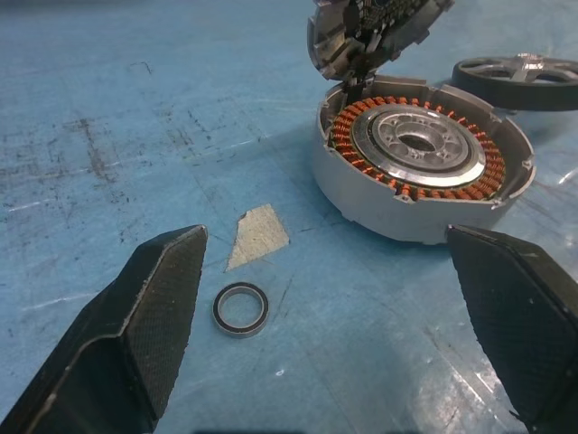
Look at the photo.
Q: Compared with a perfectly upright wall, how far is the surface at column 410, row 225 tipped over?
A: 3°.
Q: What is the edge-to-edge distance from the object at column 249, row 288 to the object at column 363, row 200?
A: 0.045 m.
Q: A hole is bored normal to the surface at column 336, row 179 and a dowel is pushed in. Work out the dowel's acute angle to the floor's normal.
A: 88°.
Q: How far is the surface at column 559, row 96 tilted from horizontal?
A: 70°.
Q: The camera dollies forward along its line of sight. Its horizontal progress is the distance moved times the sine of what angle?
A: 42°.
